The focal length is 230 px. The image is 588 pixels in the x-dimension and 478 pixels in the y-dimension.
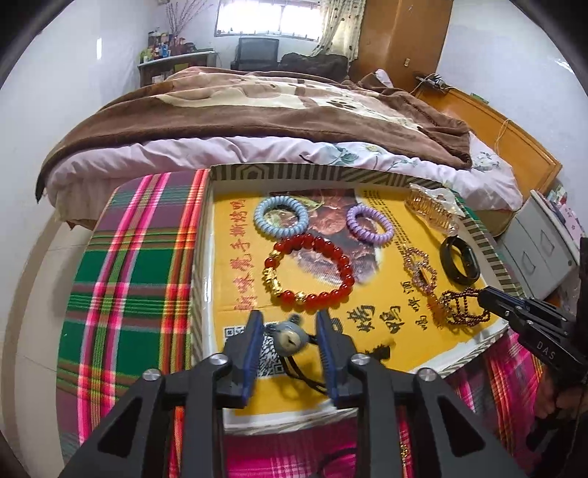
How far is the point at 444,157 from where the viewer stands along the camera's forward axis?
0.66m

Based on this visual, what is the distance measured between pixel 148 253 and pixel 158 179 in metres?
0.13

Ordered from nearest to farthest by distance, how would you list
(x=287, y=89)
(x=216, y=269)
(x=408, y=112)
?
1. (x=216, y=269)
2. (x=287, y=89)
3. (x=408, y=112)

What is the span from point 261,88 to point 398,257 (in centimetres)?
88.9

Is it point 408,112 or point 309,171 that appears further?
point 408,112

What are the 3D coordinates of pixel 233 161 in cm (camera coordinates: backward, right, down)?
(-42.3, -11.9, -19.5)

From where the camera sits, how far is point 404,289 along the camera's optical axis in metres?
0.18

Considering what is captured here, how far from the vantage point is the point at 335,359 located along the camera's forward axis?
78 millimetres

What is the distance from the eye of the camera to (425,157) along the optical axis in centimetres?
60.7

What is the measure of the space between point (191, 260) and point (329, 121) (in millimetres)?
648

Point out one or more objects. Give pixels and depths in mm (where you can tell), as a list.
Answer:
- plaid cloth (129,294): 149 mm
- purple coil hair tie (369,226)
- shallow tray (368,172): 256 mm
- blue coil hair tie (281,218)
- bed (257,121): 490 mm
- red bead bracelet (309,274)

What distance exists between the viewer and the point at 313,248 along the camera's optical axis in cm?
19.9

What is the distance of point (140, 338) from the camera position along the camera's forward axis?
5.15 inches

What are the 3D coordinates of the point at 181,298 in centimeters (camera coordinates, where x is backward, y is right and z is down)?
(-15.7, -8.5, 3.2)

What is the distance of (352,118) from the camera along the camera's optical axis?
0.68 metres

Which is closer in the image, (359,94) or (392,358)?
(392,358)

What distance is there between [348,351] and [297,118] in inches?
25.45

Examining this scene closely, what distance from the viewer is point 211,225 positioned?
204 millimetres
